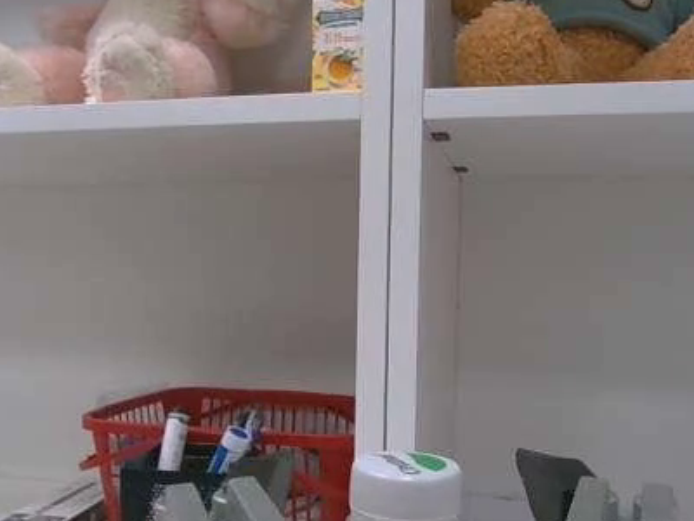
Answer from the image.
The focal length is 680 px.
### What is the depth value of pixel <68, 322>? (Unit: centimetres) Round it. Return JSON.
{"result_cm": 75}

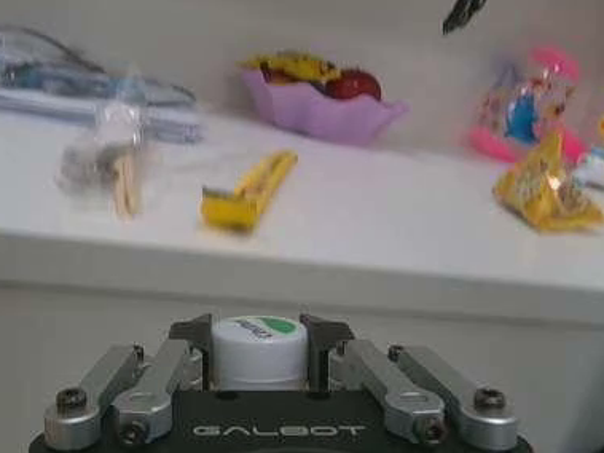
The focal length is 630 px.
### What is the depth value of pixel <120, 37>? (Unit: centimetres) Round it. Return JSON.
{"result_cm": 78}

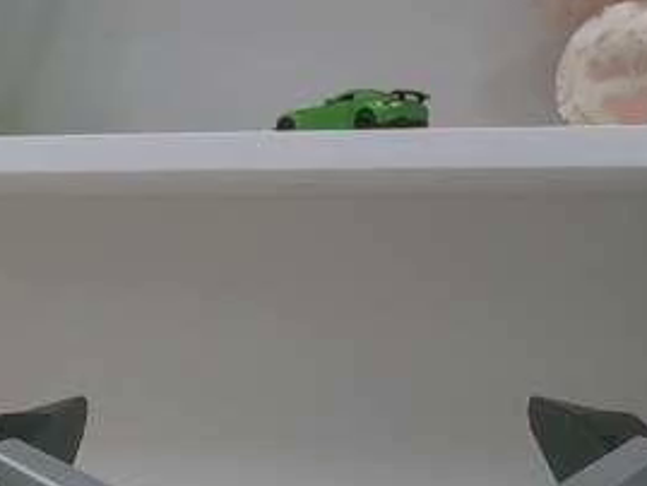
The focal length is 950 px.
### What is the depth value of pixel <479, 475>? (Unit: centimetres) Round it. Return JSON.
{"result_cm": 65}

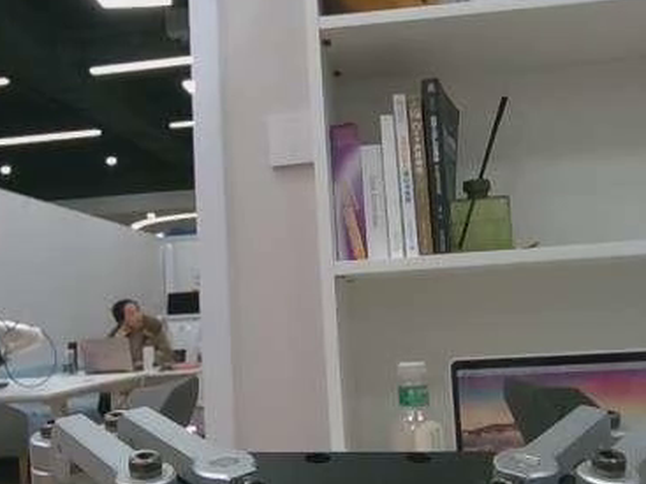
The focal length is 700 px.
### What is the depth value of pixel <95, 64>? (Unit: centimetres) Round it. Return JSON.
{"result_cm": 645}

